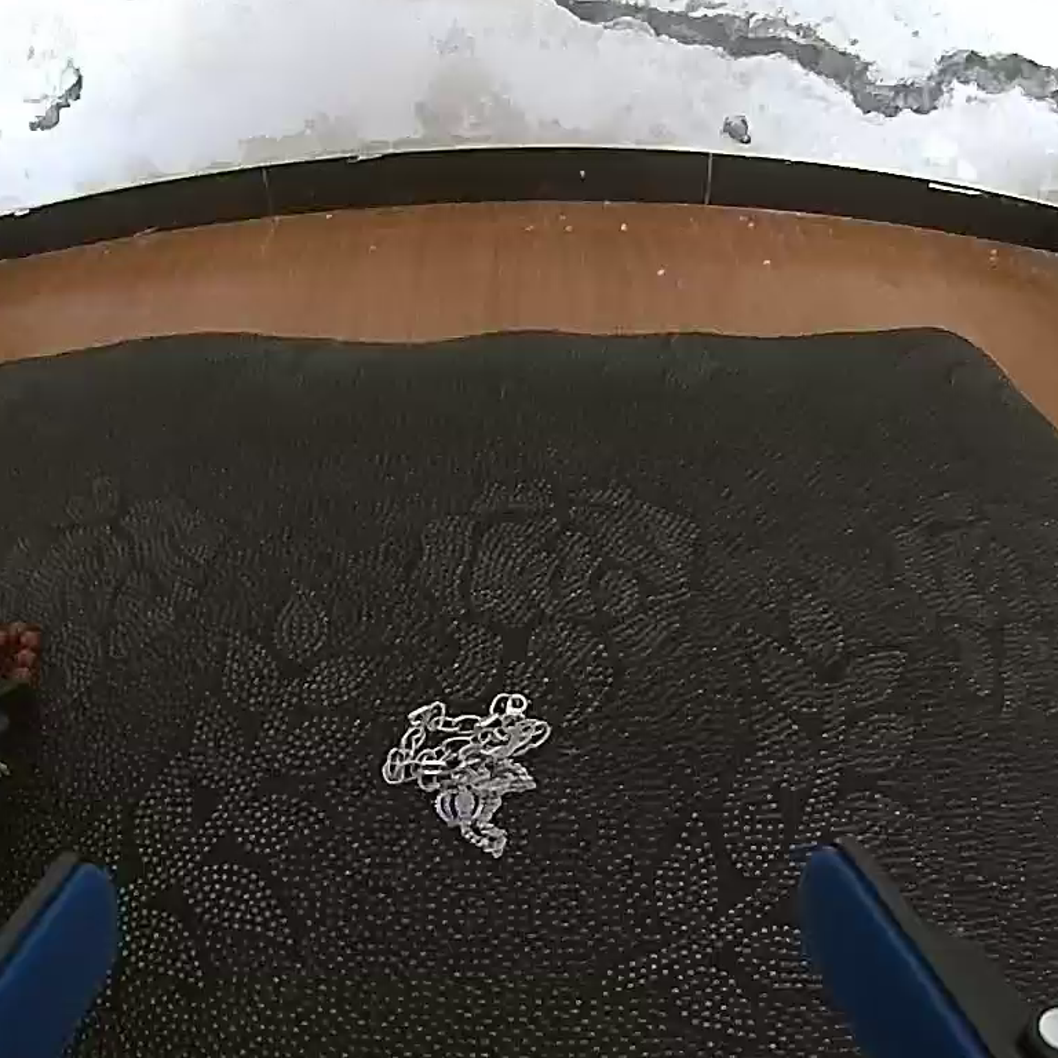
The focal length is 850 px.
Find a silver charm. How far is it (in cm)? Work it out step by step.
Location: (462, 761)
Edge pixels: (407, 722), (531, 788)
Span in pixels = √((531 − 407)² + (788 − 722)²) = 140 px
True span ≈ 4.0 cm
Depth = focal length × true span ÷ span in pixels = 850 × 4.0 ÷ 140 = 24.3 cm
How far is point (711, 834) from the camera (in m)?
0.213
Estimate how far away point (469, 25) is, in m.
1.117
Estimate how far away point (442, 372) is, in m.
0.340
